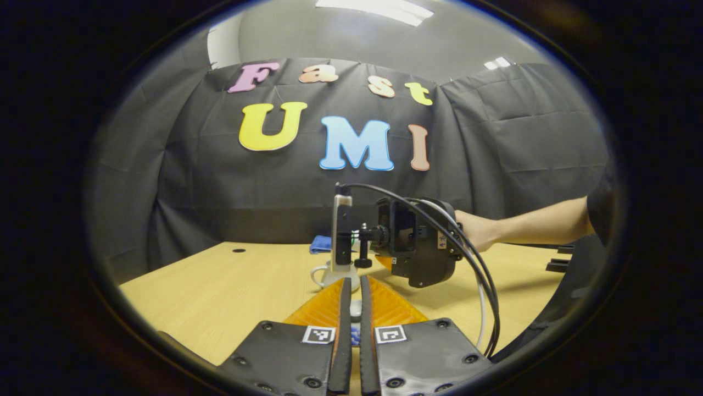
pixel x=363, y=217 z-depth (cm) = 84.1
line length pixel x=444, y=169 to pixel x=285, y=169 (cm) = 92.2
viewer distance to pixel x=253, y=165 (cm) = 70.9
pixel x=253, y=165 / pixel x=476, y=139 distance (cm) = 130.7
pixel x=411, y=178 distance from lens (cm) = 92.7
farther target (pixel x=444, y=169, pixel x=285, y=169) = pixel x=444, y=169
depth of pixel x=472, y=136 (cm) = 88.5
